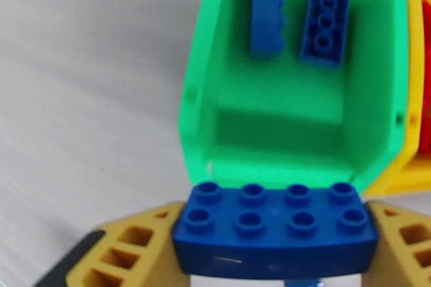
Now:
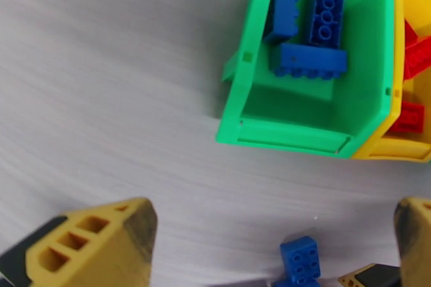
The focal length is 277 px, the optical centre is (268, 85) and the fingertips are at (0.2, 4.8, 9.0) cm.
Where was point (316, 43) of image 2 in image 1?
[310, 55]
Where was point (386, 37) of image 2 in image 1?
[397, 40]
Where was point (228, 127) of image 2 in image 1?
[194, 170]
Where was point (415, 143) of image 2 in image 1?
out of view
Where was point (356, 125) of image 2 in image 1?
[365, 159]
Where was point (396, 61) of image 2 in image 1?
[412, 73]
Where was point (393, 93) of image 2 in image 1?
[407, 119]
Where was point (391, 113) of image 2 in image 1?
[405, 146]
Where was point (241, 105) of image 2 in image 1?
[198, 149]
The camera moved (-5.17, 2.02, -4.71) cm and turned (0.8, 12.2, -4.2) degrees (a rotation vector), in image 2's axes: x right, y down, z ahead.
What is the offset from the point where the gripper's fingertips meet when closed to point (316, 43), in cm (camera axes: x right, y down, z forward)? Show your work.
In image 1: (310, 55)
Lens distortion: small
Corrected for the turn = (310, 55) rotated by (-0.8, -12.2, 4.2) degrees = (253, 60)
Shift in x = 253 − 316 = -63 px
Pixels from centre = 253 − 268 = -15 px
Depth = (focal length × move right − pixels from centre × move ahead) / shift = (277 × (-5.17) − (-15) × (-4.71)) / (-63) = (-1432.09 − 70.65) / (-63) = -1502.74 / (-63) = 23.9 cm
Right of the camera = (x − centre x) × depth / focal length = (316 − 268) × 23.9 / 277 = 4.1 cm
Down from the camera = (y − centre y) × depth / focal length = (43 − 85) × 23.9 / 277 = -3.6 cm
From the fingertips = (right, down, depth) − fingertips = (4.1, -3.6, 23.9) − (0.2, 4.8, 9.0) = (3.9, -8.4, 14.9) cm
Would closing now pinch that exact spot? no
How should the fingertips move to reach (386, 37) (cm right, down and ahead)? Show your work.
In image 1: (397, 40)
Lens distortion: small
Corrected for the turn = (397, 40) rotated by (-0.8, -12.2, 4.2) degrees = (333, 54)
Shift in x = 333 − 386 = -53 px
Pixels from centre = 333 − 268 = 65 px
Depth = (focal length × move right − pixels from centre × move ahead) / shift = (277 × (-5.17) − 65 × (-4.71)) / (-53) = (-1432.09 − (-306.15)) / (-53) = -1125.94 / (-53) = 21.2 cm
Right of the camera ≈ 9.8 cm
Down from the camera ≈ -4.0 cm
From the fingertips = (right, down, depth) − fingertips = (9.8, -4.0, 21.2) − (0.2, 4.8, 9.0) = (9.6, -8.8, 12.2) cm
Would closing now pinch that exact spot? no
